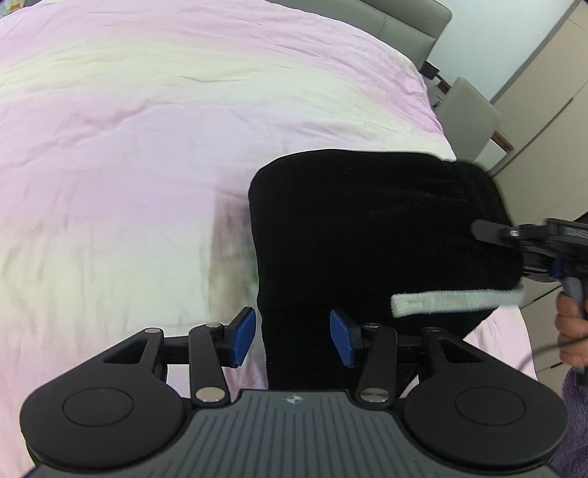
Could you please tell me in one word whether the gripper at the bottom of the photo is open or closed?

Open

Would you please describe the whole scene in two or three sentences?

A piece of black fabric, which looks like a folded garment, lies on a bed with a soft pink, yellow and lilac sheet. A dark gripper with blue fingertips reaches in from the bottom, and a second gripper-like tool, with a hand near it, comes in from the right. Pale furniture is visible in the upper right background.

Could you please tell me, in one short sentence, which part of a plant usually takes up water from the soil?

The roots usually take up water from the soil.

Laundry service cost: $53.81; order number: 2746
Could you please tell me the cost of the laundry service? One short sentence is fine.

The laundry service costs $53.81.

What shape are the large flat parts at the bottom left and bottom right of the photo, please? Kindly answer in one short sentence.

They are round, like discs.

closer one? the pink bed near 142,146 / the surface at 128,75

the pink bed near 142,146

